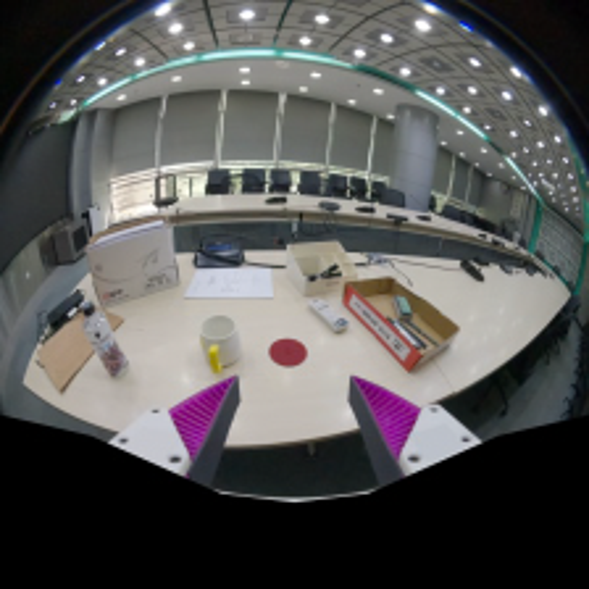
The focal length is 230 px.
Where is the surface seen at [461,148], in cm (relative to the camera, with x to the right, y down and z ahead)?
(523.2, -457.2, 455.5)

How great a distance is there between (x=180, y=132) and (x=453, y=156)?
8719mm

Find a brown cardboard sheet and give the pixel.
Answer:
[67, 351]

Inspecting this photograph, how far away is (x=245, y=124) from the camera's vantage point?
402.7 centimetres

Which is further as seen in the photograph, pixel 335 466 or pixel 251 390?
pixel 335 466

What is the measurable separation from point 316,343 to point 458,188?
9.618 metres

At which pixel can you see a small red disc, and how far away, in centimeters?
(287, 351), 54.4 centimeters

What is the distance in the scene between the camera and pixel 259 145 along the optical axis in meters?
4.428

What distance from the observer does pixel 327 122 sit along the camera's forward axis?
14.730 feet

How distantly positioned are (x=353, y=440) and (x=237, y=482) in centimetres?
65.0

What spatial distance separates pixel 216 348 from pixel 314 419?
23.7 cm

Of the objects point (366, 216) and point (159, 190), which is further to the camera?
point (159, 190)

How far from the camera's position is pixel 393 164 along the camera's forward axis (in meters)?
4.068

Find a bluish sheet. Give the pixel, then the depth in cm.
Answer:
(230,282), 79.0 cm

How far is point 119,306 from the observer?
60.3 centimetres

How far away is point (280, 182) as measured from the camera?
4759 mm

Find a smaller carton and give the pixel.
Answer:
[319,261]

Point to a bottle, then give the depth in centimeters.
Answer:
[106, 337], 35.1 centimeters

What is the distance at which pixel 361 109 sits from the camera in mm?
4325

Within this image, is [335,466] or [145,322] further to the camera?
[335,466]

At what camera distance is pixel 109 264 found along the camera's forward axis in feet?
1.750

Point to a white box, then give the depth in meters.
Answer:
[132, 259], 0.583 meters

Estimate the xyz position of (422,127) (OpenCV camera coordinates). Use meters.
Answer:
(2.552, -3.355, 3.133)
